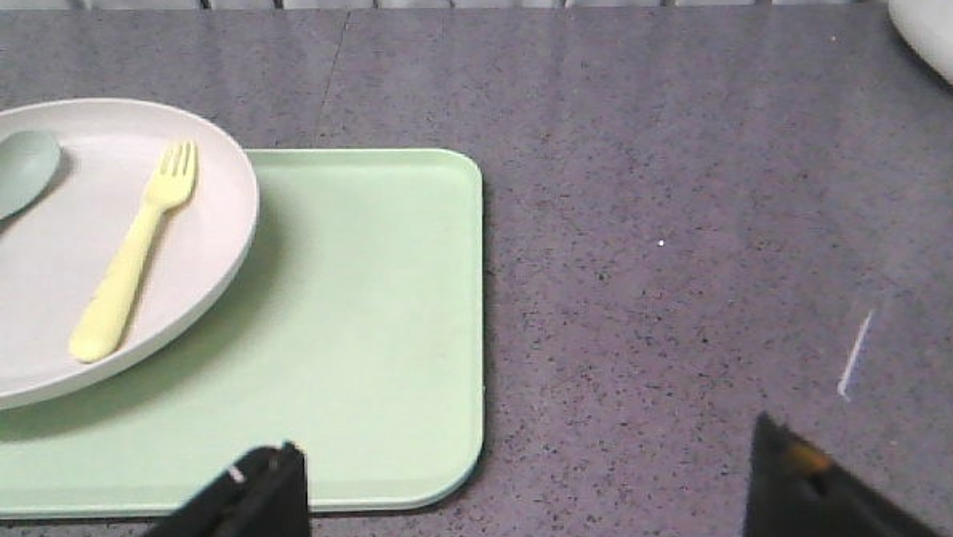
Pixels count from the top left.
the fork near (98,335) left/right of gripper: Left
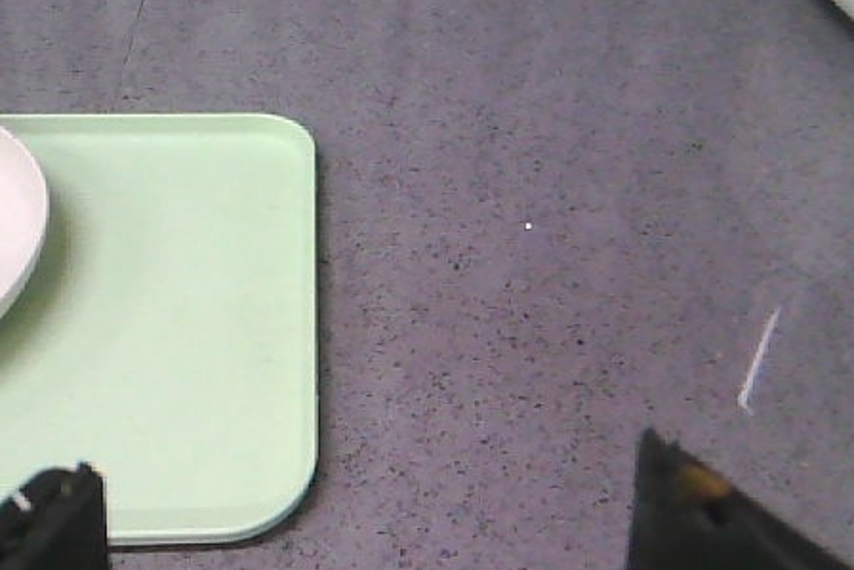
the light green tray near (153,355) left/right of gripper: Left
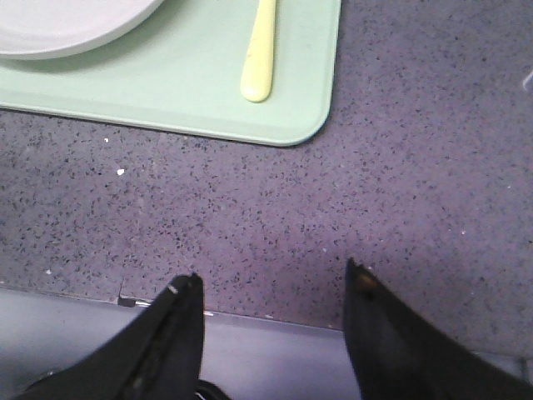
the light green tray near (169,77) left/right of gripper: Left
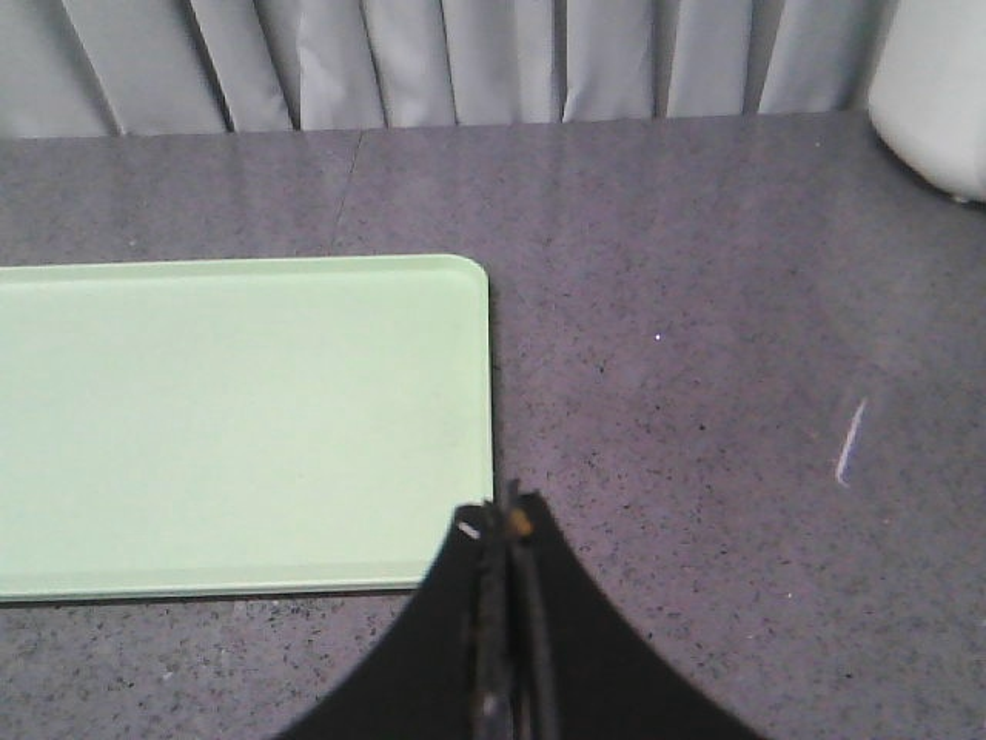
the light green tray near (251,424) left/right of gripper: Left
